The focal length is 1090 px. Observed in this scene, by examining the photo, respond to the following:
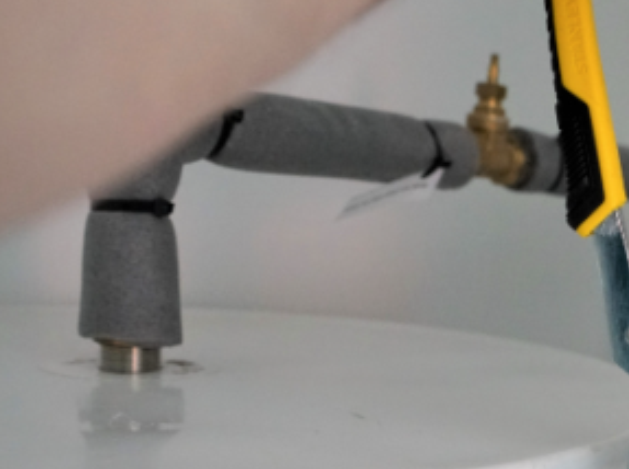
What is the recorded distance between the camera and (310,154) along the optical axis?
59 cm

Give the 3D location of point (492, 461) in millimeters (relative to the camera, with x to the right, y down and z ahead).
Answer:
(61, 79, 370)

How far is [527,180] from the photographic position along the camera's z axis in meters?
0.76

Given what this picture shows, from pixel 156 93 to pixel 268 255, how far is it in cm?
68

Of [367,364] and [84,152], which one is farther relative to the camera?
[367,364]

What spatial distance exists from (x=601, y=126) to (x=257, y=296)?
0.54 metres

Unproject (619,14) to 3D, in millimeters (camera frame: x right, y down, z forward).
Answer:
(283, -206, 990)

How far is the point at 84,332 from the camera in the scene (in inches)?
21.1

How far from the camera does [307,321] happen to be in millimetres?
729

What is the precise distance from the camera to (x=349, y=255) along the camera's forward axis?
3.03 ft

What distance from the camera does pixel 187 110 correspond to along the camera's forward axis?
0.23m

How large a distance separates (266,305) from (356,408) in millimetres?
448

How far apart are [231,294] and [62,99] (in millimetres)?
678

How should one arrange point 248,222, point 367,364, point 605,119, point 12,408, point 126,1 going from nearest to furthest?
point 126,1
point 605,119
point 12,408
point 367,364
point 248,222

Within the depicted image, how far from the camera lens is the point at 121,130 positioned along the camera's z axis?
8.7 inches

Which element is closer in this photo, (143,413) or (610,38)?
(143,413)

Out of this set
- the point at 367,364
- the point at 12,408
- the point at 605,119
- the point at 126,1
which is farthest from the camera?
the point at 367,364

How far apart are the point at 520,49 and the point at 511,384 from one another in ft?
1.73

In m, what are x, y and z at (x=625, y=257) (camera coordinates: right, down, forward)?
(0.11, 0.01, 0.38)

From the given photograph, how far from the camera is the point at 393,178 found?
0.65 metres

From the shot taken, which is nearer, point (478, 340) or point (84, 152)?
point (84, 152)

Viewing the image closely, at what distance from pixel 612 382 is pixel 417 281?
43 cm

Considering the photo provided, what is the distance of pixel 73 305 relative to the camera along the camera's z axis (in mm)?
802
